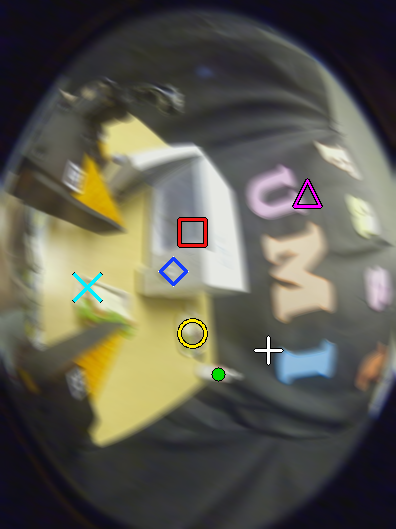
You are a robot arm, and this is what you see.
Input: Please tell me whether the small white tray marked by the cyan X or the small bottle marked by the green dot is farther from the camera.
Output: Farther: the small bottle
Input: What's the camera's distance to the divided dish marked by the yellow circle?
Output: Close to 65.0 centimetres.
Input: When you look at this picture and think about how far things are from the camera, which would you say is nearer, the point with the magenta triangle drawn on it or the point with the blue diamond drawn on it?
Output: Closer: the point with the blue diamond drawn on it
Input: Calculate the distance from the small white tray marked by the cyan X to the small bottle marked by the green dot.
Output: Close to 59.1 centimetres.
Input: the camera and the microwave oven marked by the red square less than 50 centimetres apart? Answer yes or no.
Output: No
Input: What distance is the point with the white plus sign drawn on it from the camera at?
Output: I'd estimate 62.6 centimetres.
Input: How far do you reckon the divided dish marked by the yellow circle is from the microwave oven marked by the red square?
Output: My estimate is 41.1 centimetres.
